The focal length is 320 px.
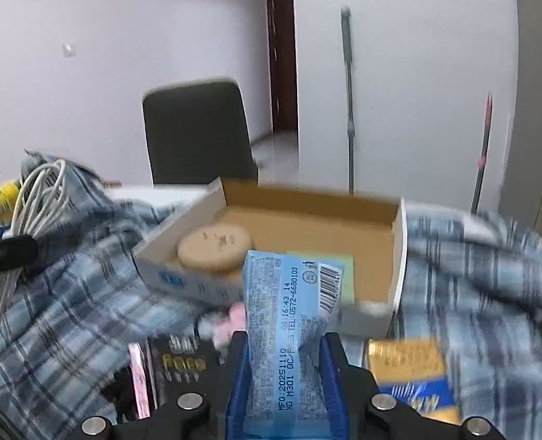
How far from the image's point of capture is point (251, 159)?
1.30 metres

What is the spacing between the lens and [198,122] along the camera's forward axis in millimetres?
1073

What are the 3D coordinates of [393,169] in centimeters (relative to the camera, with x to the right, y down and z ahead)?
(53.9, -23.5, 134.6)

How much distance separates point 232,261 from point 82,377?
182 mm

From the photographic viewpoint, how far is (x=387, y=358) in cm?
19.2

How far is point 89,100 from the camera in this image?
5.494 feet

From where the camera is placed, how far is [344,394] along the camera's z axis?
77mm

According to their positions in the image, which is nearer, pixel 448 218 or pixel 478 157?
pixel 448 218

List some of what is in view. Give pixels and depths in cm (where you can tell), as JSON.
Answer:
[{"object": "black tissue pack", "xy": [179, 369], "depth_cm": 17.9}, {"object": "pink strip", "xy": [139, 380], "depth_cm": 18.2}, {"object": "blue packet", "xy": [291, 328], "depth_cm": 10.8}, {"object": "green sheet", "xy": [348, 284]}, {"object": "small pink plush", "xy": [231, 323]}, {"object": "plaid shirt", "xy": [517, 323], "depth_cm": 21.5}]

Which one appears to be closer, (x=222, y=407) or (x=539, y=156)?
(x=222, y=407)

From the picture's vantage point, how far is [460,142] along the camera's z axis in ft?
3.82

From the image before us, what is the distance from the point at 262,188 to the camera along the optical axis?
416 millimetres

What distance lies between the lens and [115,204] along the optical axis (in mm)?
385

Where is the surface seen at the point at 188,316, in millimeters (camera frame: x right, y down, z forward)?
(-73, 84, 267)

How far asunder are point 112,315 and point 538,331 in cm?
40.1

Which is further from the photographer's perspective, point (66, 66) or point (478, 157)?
point (66, 66)

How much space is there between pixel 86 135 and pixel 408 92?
1789mm

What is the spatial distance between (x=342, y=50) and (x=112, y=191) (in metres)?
1.10
